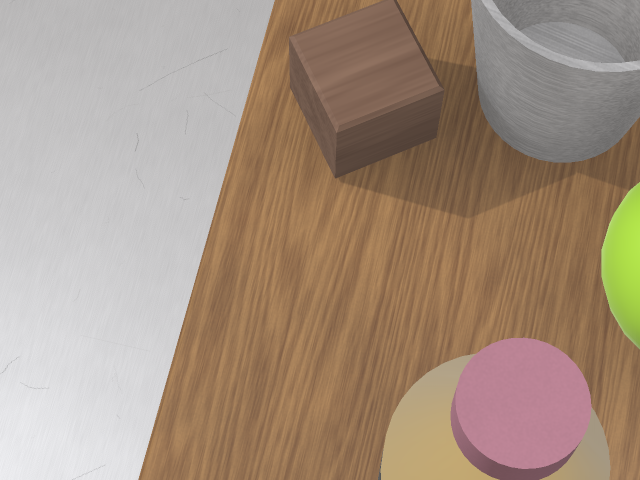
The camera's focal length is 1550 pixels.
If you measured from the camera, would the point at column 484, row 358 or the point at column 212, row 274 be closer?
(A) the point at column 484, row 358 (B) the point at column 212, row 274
A
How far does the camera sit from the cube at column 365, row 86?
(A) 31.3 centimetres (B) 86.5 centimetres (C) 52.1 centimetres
C
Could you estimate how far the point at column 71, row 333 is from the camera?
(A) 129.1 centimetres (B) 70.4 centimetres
A
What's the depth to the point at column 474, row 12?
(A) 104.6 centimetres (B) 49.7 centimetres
B
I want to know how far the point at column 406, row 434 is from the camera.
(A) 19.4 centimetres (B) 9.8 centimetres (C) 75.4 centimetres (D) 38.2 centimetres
D
